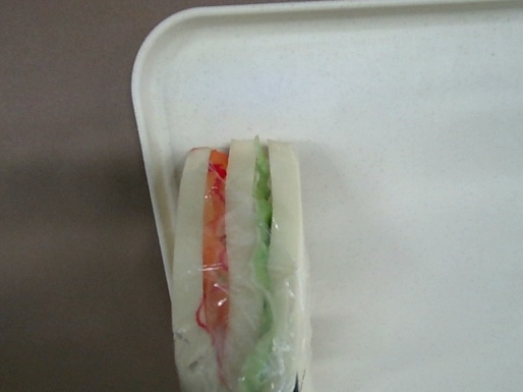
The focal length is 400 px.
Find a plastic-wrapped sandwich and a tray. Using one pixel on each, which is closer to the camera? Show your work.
Plastic-wrapped sandwich: at (241, 329), depth ~ 11.3 cm
Tray: at (456, 127), depth ~ 19.6 cm
Comparison: 11.3 < 19.6
Answer: plastic-wrapped sandwich
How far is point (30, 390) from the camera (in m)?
0.218
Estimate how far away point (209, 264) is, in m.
0.122
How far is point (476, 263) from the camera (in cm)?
21.8
